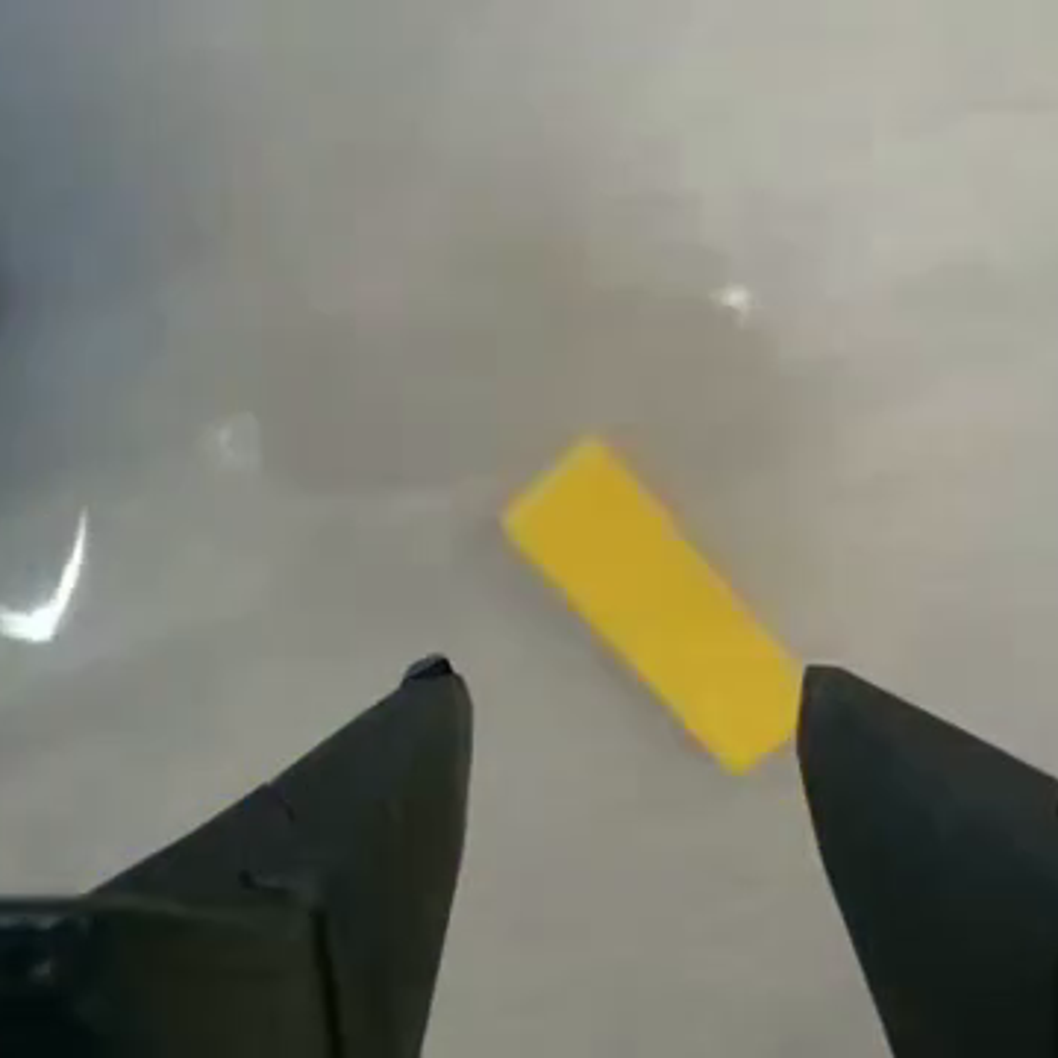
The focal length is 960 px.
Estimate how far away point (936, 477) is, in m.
0.199
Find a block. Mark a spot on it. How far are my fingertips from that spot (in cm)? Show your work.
Where the fingertips would meet: pixel (640, 704), depth ≈ 11.0 cm
Block: pixel (592, 530), depth ≈ 18.3 cm
Ahead = object depth - fingertip depth = 18.3 - 11.0 = 7.3 cm
Right of the fingertips ≈ -0.2 cm
Down from the fingertips ≈ -2.0 cm
Distance = √(ahead² + right² + down²) = √(7.3² + (-0.2)² + (-2.0)²) = 7.6 cm
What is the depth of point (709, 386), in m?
0.189
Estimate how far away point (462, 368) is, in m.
0.183
